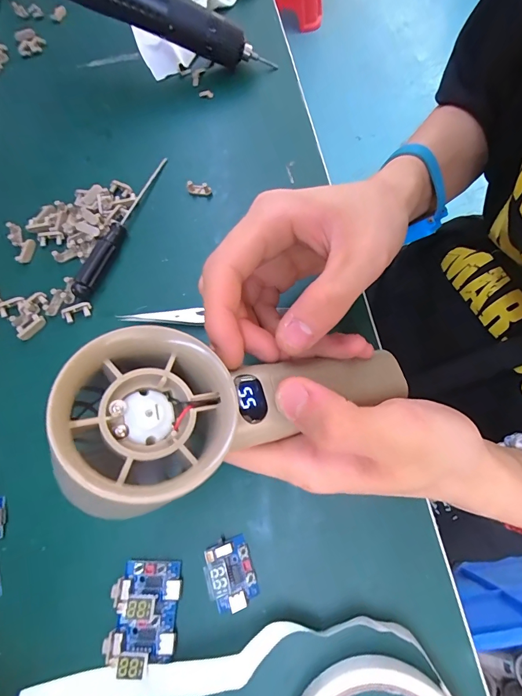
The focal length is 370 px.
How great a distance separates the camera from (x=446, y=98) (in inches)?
11.28

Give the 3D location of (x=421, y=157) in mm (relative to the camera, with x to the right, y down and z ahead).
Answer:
(108, -129, 227)

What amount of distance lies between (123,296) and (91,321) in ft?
0.089

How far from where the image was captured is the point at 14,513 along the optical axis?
0.761 feet

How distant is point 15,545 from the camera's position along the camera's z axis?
227 millimetres

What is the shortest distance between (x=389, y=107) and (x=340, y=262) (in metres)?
1.360

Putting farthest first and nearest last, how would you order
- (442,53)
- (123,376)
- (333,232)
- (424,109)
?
(442,53) > (424,109) > (333,232) > (123,376)

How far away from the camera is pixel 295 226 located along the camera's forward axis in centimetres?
16.5

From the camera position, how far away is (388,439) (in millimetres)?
142

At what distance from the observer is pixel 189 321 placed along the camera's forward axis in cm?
24.9

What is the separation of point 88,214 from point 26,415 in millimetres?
147

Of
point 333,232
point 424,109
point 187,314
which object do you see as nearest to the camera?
point 333,232

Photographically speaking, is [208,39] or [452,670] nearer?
[452,670]

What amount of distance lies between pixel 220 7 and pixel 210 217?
0.257 m

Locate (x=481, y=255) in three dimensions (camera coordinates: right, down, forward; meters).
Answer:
(0.203, -0.086, 0.314)

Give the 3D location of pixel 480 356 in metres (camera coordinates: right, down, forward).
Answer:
(0.198, 0.006, 0.317)

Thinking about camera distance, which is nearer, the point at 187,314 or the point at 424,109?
the point at 187,314

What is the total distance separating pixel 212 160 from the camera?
293 mm

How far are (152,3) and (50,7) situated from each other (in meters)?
0.168

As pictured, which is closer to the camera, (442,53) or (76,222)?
(76,222)

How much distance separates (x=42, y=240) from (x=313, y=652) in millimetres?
315

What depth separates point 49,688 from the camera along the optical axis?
0.205m

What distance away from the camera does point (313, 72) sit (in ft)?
3.752
